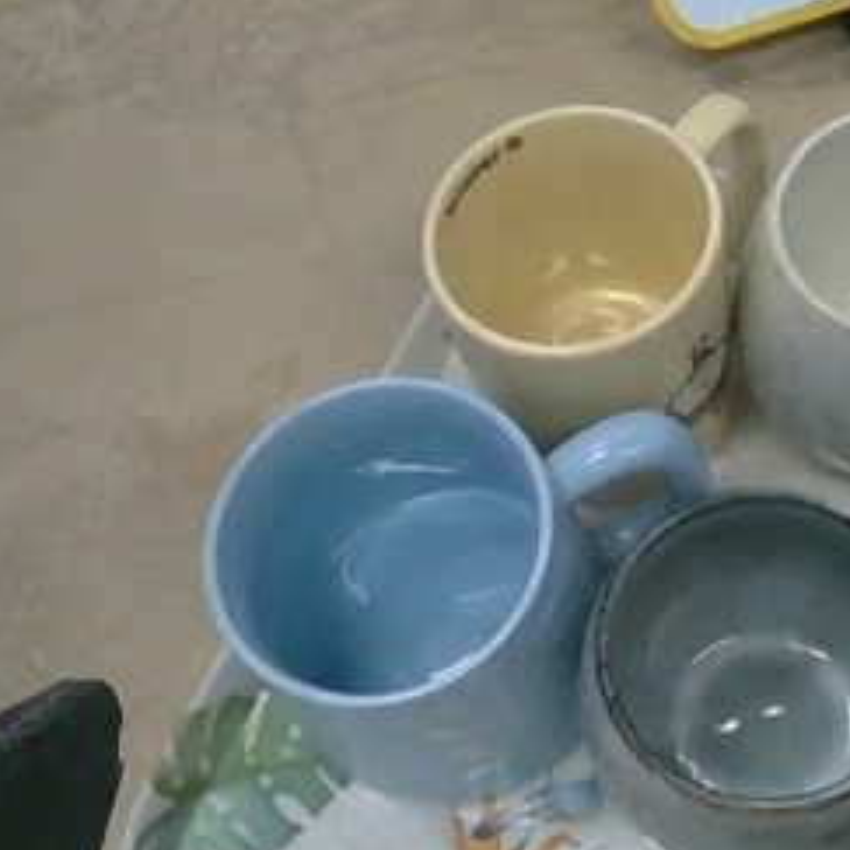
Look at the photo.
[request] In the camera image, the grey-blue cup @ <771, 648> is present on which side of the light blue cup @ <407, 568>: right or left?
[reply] right
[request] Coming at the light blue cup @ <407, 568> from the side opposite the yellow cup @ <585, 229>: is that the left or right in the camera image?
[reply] left
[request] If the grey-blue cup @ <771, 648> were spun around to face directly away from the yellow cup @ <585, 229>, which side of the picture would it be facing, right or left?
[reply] right
